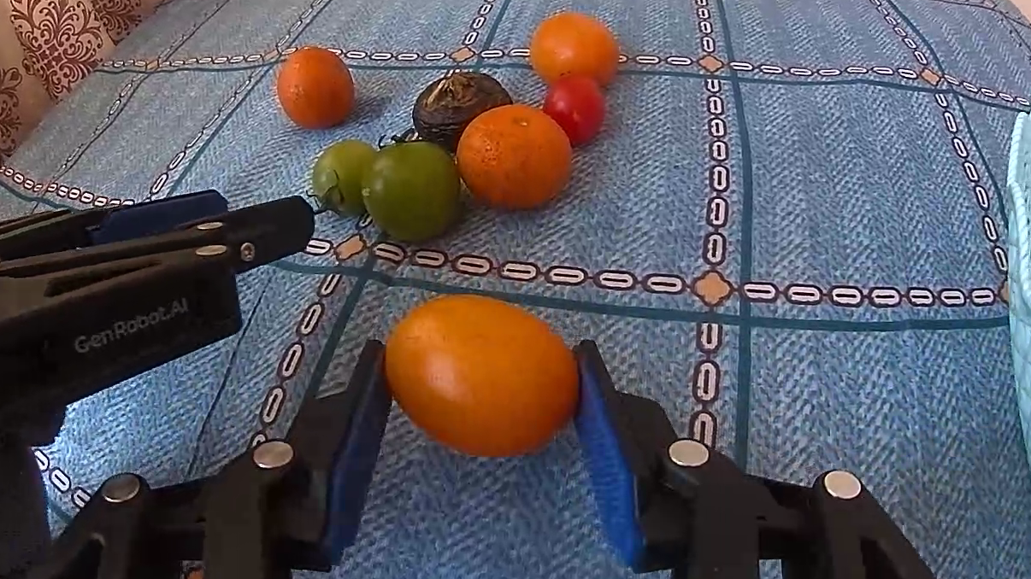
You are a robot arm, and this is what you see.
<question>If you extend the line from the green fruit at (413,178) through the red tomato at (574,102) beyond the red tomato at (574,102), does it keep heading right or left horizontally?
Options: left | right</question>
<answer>right</answer>
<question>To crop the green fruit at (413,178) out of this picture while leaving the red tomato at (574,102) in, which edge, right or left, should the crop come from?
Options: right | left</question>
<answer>left</answer>
